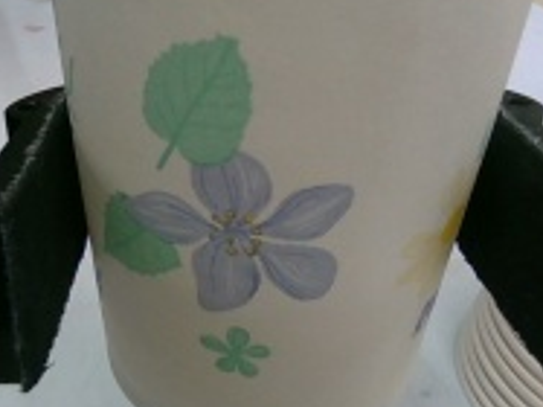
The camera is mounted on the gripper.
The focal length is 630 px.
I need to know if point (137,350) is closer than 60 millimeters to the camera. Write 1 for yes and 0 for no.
0
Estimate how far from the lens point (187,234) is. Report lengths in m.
0.078
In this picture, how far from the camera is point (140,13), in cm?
6.5
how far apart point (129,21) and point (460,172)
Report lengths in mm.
45
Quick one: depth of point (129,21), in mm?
67
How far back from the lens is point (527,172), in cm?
8.5
